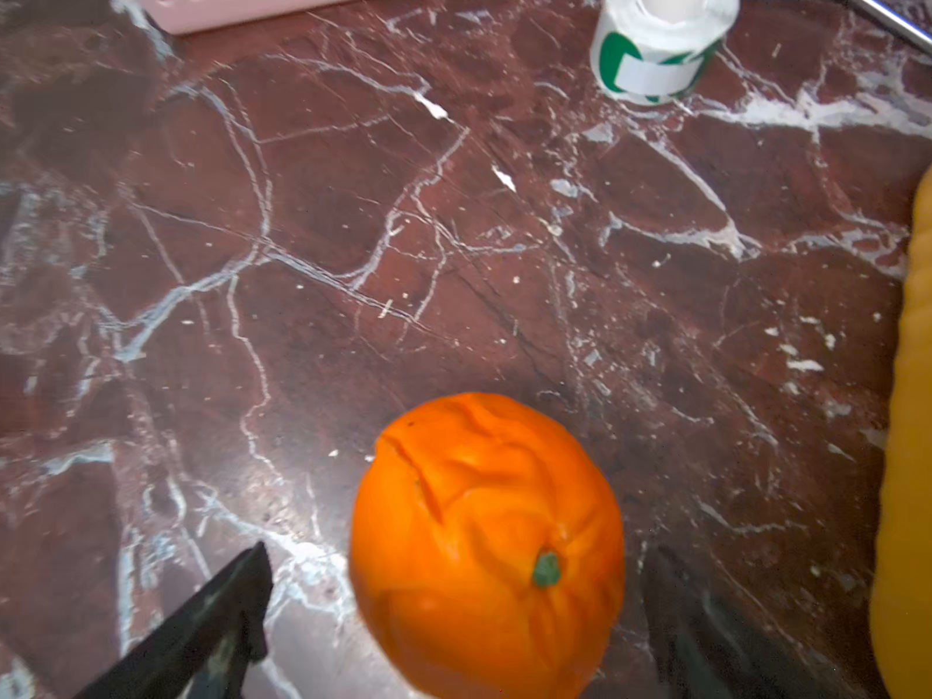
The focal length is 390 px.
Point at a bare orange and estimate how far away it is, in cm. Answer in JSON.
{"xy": [487, 544], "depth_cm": 8.4}
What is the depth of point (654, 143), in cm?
18.3
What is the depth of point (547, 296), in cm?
17.0
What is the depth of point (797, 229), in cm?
16.8
